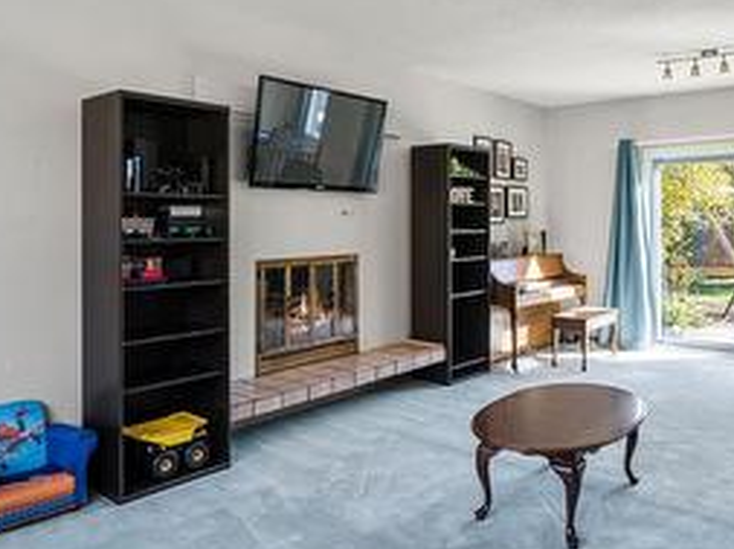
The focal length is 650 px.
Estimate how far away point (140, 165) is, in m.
3.508
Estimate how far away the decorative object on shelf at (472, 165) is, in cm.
562.9
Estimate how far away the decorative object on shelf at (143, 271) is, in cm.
352.1
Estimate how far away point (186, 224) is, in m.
3.558
